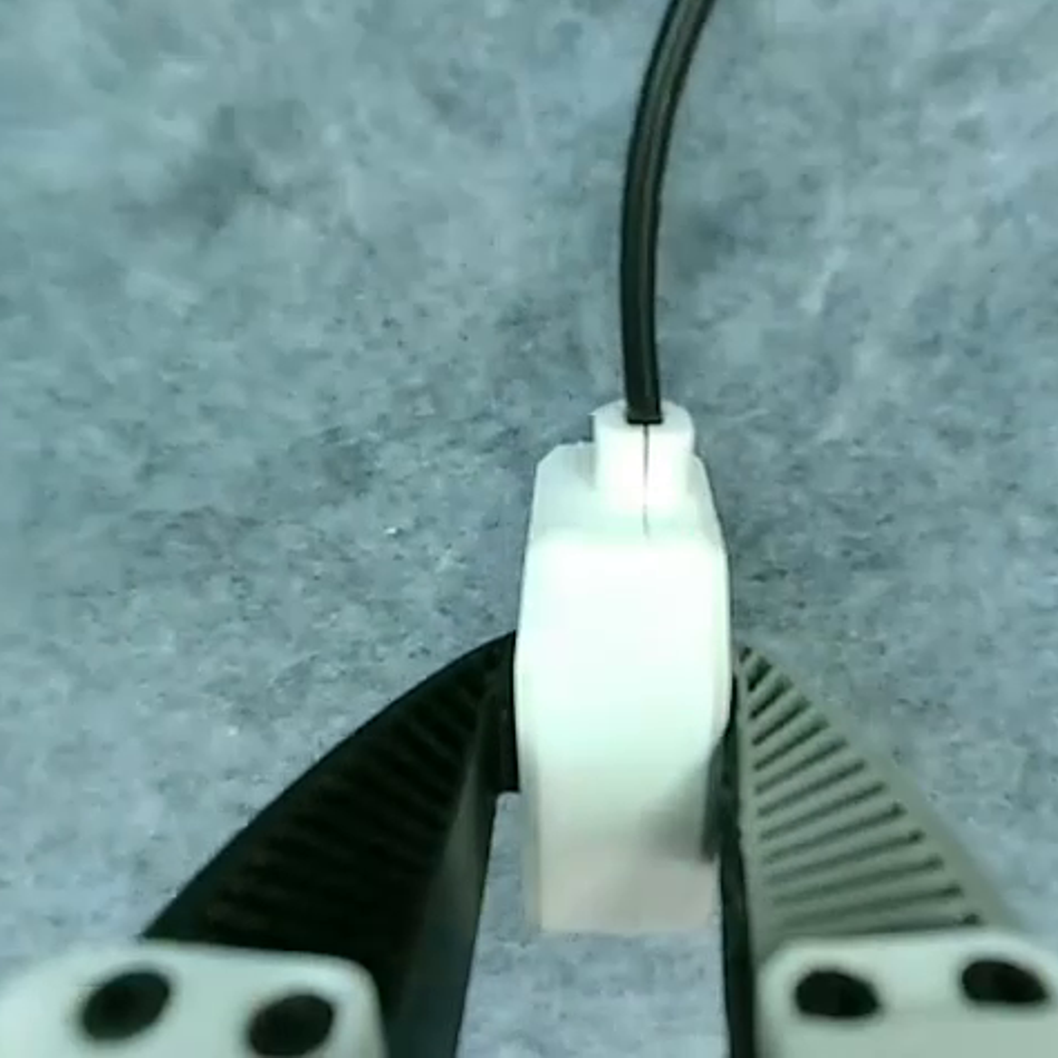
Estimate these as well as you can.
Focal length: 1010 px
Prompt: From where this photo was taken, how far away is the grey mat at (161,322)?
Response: 10.2 cm.

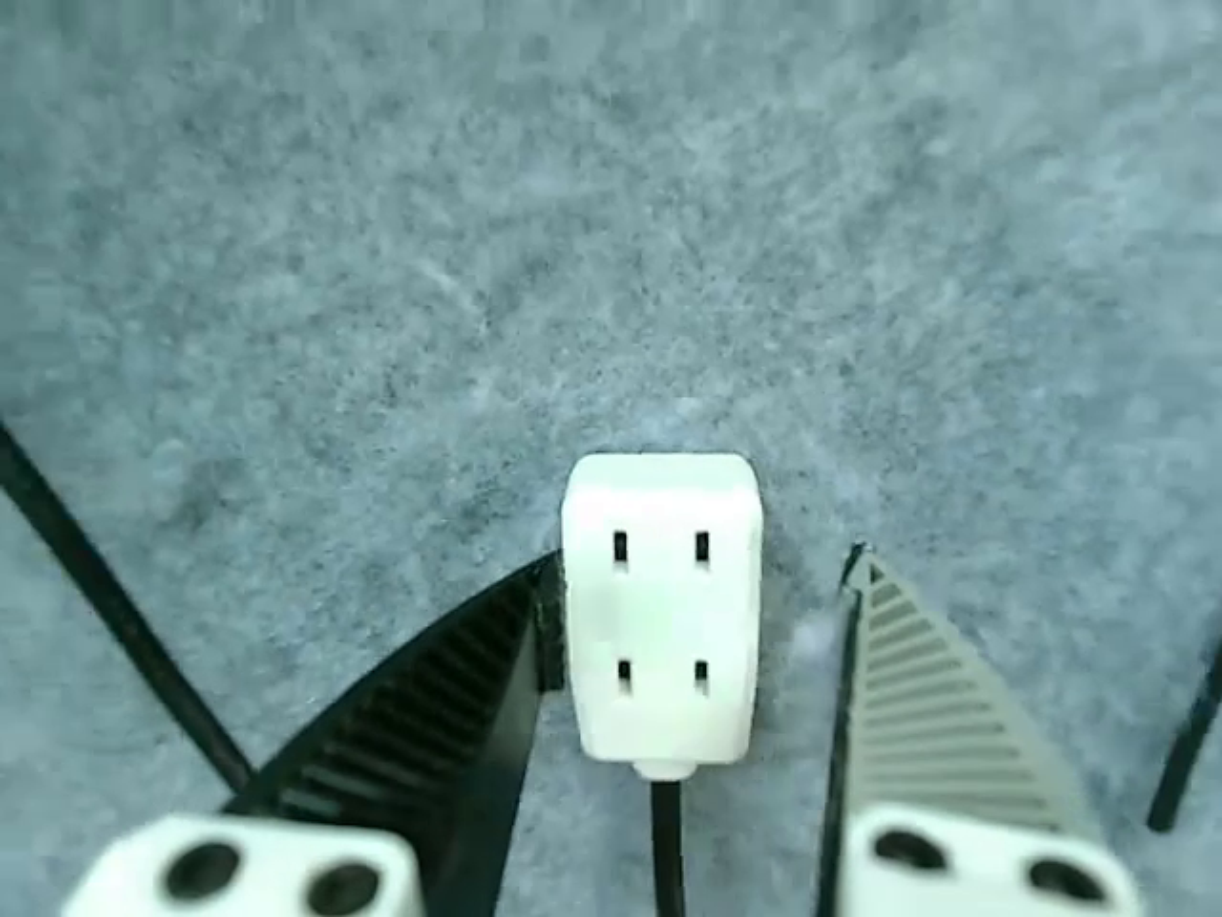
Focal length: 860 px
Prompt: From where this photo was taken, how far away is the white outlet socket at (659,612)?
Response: 13.1 cm.

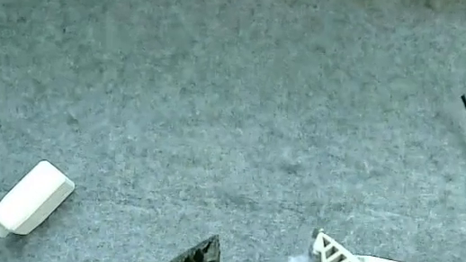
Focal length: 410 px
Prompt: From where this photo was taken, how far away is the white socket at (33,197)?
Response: 25.9 cm.

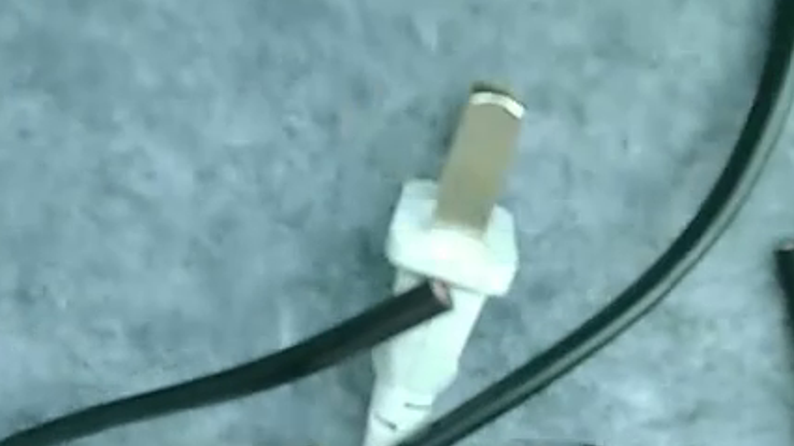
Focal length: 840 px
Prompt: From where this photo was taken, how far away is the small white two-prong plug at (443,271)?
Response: 10.7 cm.

